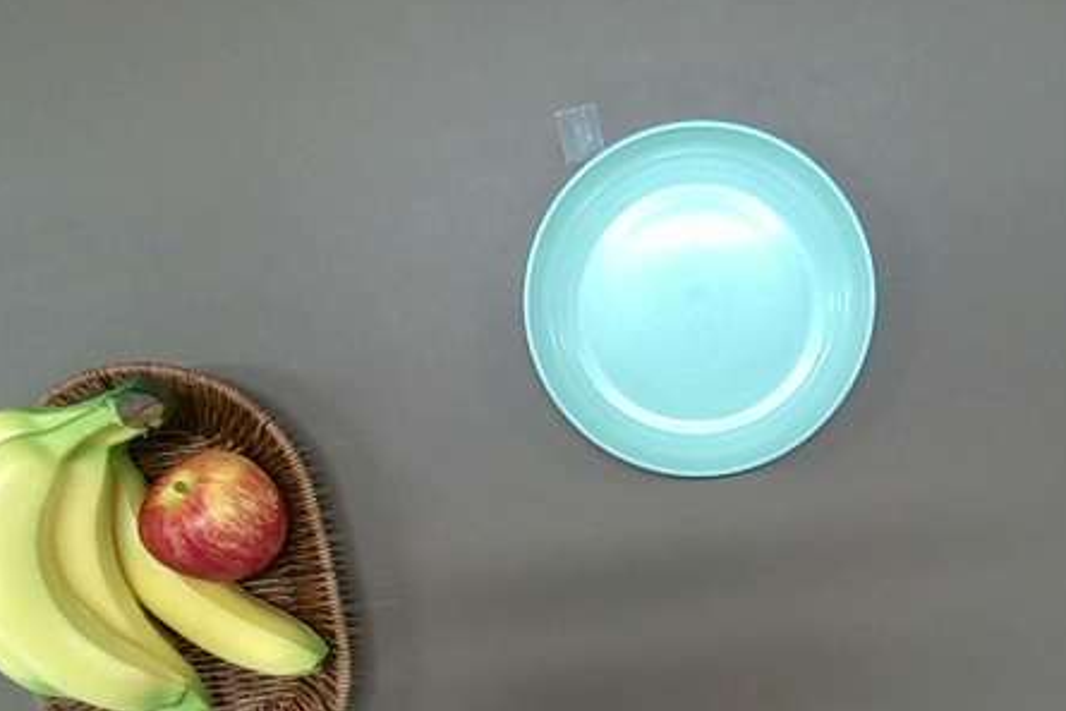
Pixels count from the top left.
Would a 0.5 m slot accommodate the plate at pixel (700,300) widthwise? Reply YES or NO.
YES
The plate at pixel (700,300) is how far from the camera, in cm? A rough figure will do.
54 cm
